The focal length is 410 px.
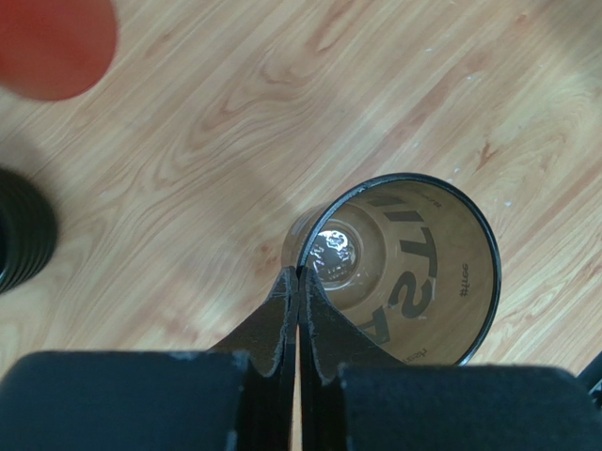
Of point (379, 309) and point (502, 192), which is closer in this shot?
point (379, 309)

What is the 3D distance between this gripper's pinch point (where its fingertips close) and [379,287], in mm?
90

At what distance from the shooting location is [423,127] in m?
0.325

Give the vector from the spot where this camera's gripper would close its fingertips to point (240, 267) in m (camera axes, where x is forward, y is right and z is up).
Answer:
(0.170, -0.047, -0.013)

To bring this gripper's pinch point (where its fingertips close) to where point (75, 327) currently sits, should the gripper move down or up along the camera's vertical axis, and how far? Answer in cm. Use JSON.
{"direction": "down", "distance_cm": 5.9}

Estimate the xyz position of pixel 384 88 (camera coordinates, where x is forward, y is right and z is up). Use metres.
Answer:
(0.319, 0.065, 0.108)

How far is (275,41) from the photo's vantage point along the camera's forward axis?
12.15 inches

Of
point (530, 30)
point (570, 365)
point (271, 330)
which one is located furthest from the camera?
point (570, 365)

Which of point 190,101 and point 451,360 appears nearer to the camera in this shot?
point 451,360

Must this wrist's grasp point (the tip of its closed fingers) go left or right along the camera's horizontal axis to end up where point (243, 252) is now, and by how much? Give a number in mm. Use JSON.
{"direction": "left", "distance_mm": 45}

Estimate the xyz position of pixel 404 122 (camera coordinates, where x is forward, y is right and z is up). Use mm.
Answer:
(323, 83, 82)

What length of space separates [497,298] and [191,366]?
0.532 feet

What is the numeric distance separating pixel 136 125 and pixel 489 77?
0.919ft

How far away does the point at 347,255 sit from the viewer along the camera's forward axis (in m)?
0.244

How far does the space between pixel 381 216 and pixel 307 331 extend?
13.8cm

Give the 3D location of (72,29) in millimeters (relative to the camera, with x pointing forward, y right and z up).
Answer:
(239, -135, 116)

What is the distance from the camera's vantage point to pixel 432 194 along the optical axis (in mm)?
168

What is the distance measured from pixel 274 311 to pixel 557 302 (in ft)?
1.118

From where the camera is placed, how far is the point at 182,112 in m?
0.306

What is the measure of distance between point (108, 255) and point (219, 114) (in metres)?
0.137

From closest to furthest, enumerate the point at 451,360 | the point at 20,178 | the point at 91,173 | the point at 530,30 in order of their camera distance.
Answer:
the point at 451,360
the point at 20,178
the point at 91,173
the point at 530,30

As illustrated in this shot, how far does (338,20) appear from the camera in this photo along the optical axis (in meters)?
0.312

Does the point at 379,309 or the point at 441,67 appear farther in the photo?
the point at 441,67

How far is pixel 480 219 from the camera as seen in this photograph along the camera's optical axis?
16.3cm

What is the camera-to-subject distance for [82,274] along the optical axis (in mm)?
308

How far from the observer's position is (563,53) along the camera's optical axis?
1.086 ft

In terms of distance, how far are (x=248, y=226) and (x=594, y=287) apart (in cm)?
30.4
